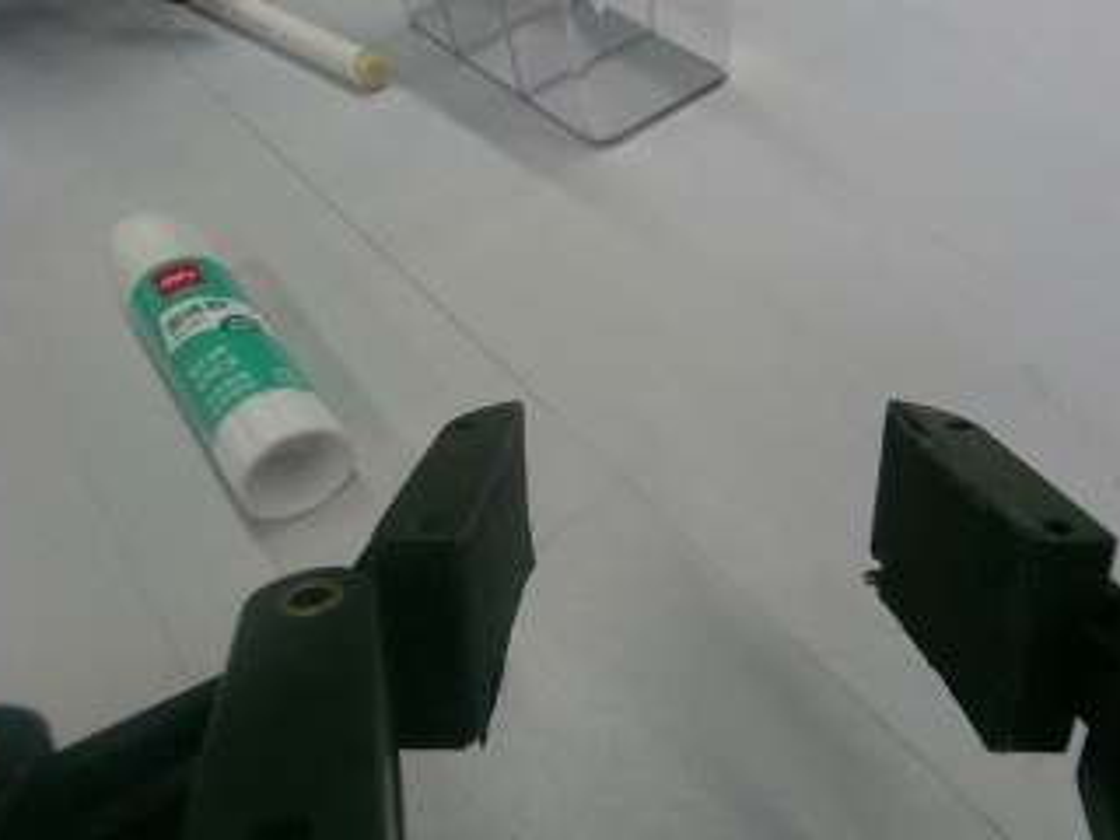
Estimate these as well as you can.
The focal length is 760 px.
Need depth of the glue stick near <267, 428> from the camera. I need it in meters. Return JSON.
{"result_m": 0.154}

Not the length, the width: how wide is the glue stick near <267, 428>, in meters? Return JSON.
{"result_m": 0.024}

